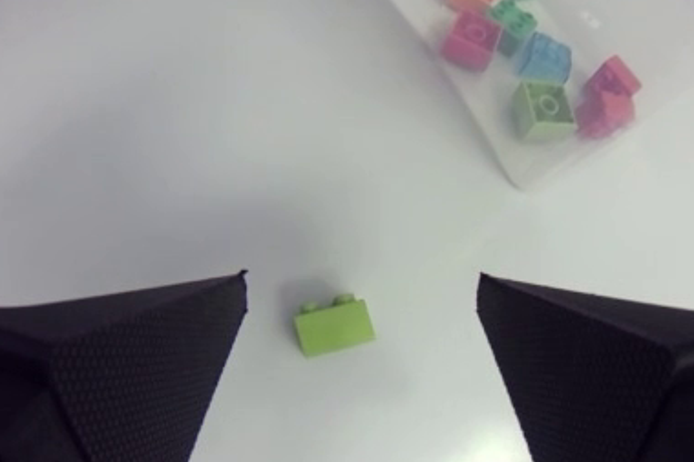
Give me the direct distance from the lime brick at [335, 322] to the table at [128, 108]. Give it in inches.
Close to 7.2 inches.
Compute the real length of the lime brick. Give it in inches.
I'd say 1.3 inches.
